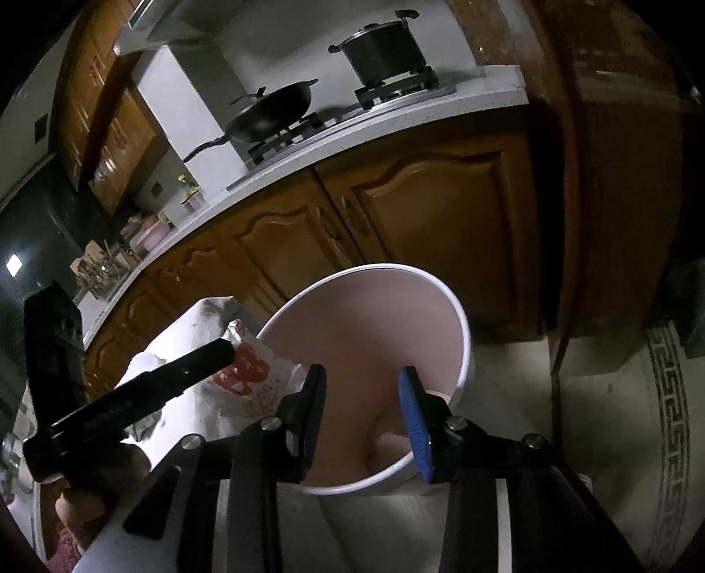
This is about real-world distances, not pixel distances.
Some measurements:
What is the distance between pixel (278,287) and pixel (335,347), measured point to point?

68.0 centimeters

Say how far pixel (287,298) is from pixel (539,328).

87.8 centimeters

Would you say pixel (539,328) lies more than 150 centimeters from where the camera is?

no

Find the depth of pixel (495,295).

67.9 centimeters

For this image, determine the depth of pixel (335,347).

31.2 centimeters

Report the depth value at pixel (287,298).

97.4 centimeters

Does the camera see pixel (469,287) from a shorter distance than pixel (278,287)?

yes

